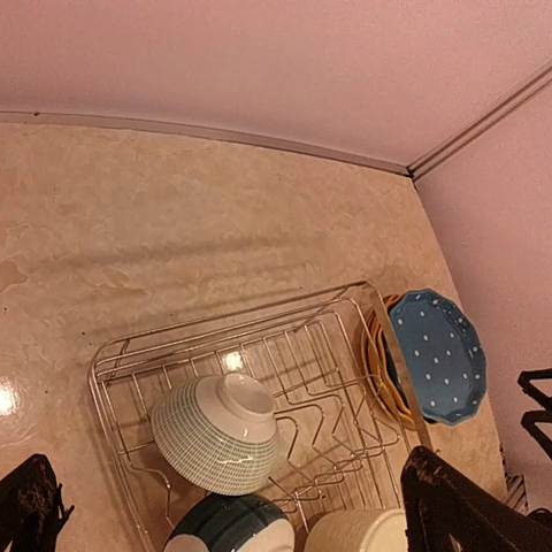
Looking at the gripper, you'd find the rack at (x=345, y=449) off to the right in this shot.
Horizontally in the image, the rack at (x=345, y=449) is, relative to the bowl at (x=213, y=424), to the right.
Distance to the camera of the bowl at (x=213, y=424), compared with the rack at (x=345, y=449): closer.
